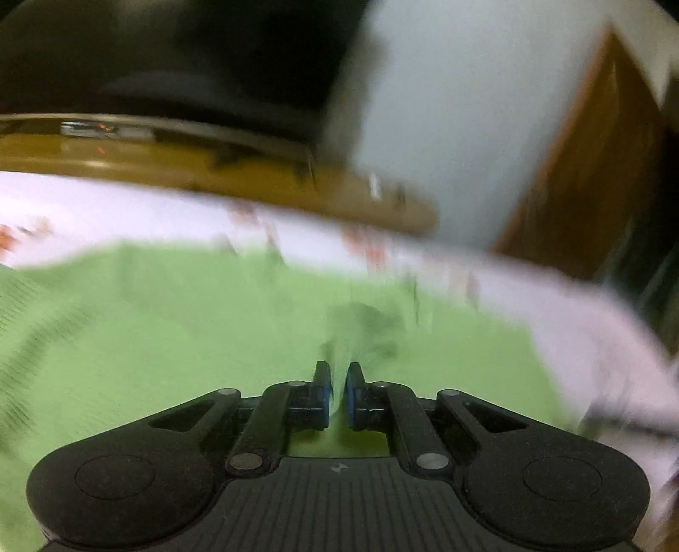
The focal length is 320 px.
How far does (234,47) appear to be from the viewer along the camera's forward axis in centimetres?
51.7

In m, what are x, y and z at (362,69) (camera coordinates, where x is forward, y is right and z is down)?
(0.827, 0.072, -0.701)

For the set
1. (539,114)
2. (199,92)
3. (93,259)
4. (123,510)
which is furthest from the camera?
(539,114)

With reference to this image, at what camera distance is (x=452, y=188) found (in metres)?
1.18

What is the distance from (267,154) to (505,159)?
0.98 m

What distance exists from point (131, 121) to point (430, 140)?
3.168ft

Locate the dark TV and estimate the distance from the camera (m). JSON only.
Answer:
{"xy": [170, 64], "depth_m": 0.498}

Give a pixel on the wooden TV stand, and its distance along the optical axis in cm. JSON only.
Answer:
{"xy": [263, 178], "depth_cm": 63.8}

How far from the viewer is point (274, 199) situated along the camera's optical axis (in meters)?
0.61

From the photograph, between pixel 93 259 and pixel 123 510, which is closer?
pixel 123 510

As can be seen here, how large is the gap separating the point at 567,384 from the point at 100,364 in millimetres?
412

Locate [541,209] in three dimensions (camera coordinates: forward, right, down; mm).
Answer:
(1160, 886, -361)

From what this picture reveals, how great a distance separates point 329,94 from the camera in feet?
2.11

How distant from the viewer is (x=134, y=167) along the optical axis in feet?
1.64

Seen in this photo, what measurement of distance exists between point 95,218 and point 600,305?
1019 millimetres

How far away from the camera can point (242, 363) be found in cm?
15.8

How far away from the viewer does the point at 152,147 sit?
23.04 inches

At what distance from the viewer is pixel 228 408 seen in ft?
0.28

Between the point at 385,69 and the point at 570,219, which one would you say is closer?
the point at 385,69
